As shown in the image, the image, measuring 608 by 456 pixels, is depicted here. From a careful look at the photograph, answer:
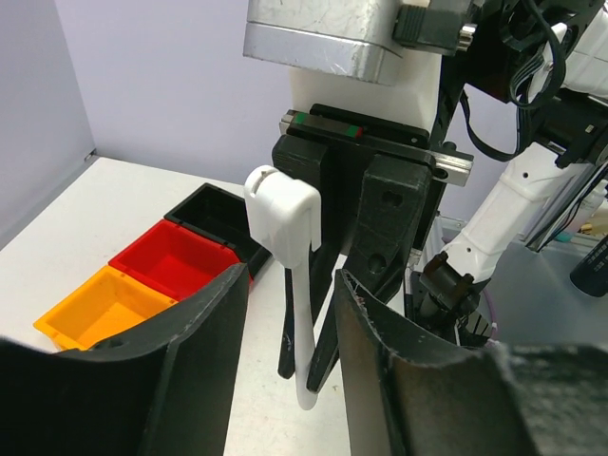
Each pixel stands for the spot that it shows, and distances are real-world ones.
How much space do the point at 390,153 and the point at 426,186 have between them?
18mm

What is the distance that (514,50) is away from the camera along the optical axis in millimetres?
193

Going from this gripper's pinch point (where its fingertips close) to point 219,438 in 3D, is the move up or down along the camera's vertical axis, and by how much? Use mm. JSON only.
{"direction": "down", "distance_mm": 39}

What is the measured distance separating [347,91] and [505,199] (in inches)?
15.87

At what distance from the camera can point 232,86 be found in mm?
742

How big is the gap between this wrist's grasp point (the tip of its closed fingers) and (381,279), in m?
0.041

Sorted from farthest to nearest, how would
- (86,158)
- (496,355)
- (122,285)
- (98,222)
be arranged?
(86,158), (98,222), (122,285), (496,355)

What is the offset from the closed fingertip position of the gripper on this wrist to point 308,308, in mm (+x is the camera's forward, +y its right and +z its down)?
(19, 8, 17)

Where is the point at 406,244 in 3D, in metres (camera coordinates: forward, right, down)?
(0.156, 0.043, 0.005)

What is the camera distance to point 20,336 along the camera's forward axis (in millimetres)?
531

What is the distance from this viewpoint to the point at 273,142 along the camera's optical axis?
2.657 ft

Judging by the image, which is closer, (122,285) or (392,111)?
(392,111)

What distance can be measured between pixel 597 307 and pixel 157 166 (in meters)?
0.984

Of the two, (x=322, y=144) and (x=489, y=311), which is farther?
(x=489, y=311)

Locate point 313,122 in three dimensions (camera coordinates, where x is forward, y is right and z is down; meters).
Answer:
(0.152, 0.005, -0.045)

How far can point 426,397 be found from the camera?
0.143 ft

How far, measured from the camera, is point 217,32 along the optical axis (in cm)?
67.9

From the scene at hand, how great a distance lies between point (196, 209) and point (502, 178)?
19.88 inches

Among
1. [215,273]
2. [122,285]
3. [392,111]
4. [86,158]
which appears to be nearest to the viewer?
[392,111]

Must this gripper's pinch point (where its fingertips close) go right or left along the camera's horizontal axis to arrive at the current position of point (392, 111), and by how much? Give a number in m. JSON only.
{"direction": "right", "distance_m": 0.040}

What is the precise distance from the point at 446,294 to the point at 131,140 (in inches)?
29.51

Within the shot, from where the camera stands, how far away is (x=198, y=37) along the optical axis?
27.14 inches

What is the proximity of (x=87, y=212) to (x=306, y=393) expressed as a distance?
687mm

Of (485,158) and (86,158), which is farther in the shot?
(86,158)

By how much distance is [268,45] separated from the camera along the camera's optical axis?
106 mm

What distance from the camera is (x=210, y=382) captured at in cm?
8.9

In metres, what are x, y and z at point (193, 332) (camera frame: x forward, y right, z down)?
(0.081, -0.023, 0.022)
